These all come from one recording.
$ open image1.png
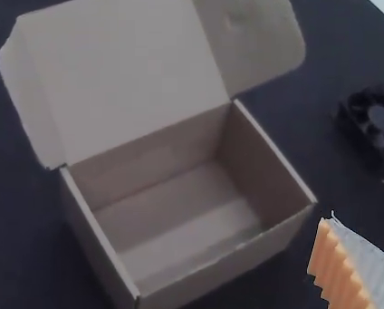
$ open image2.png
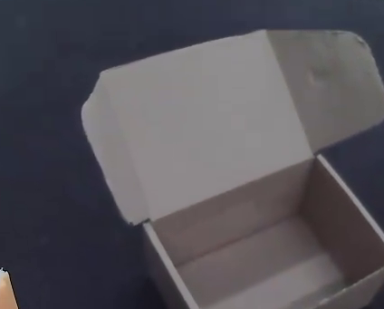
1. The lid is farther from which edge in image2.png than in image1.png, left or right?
Left.
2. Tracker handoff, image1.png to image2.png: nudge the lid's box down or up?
Down.
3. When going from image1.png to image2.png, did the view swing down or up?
Up.
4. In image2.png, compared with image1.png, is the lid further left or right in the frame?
Right.
